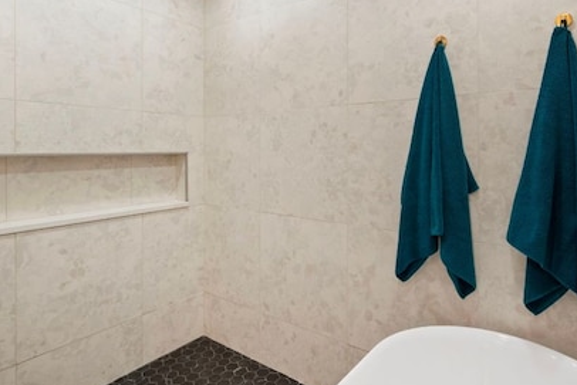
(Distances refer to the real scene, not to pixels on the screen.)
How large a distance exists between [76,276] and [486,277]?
1.88 meters

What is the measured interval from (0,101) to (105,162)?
0.57 meters

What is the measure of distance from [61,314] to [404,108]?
1878 mm

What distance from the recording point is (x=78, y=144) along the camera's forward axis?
1.83 meters

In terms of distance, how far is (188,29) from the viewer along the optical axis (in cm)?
224

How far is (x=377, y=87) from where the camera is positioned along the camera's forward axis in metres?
1.62

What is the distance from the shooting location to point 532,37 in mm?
1226

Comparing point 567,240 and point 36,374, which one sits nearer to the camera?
point 567,240

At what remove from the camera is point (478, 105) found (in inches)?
53.6

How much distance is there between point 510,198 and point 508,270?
27 centimetres

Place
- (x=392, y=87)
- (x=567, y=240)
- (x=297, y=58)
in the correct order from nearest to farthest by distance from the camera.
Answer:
(x=567, y=240) → (x=392, y=87) → (x=297, y=58)

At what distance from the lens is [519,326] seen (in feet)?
4.55

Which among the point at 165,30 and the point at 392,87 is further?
the point at 165,30

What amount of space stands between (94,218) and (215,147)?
79 centimetres

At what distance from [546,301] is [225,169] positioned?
173cm

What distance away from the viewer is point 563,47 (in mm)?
1119

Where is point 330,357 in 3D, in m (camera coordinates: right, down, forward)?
(0.22, 0.82, 1.94)

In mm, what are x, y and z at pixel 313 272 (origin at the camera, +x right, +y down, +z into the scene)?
(136, 403, 1953)

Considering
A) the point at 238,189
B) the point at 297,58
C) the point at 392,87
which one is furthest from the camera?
the point at 238,189

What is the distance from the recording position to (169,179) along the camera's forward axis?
2.39 meters

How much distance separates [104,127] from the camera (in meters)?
1.91

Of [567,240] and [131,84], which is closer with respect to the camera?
[567,240]

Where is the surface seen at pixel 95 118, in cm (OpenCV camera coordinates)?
(-98, -39, 187)
